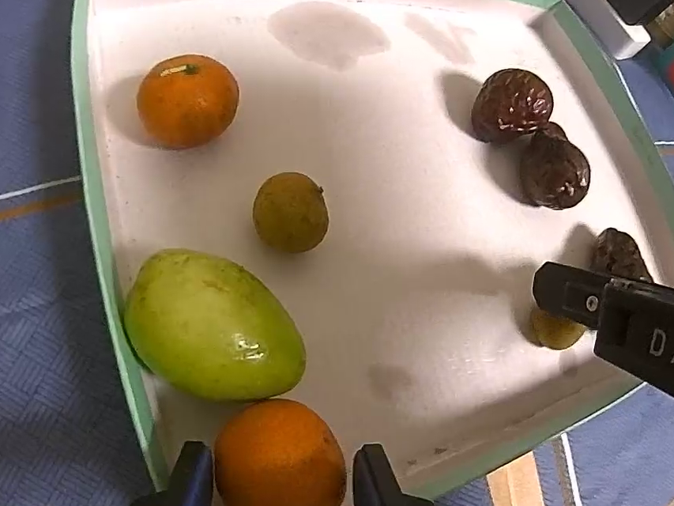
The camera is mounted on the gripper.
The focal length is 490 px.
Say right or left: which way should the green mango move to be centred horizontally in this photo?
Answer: Right.
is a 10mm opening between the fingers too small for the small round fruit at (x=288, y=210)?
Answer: Yep.
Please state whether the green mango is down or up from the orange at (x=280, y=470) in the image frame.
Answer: Up.
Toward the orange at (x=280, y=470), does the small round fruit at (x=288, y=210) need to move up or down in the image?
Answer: Down.
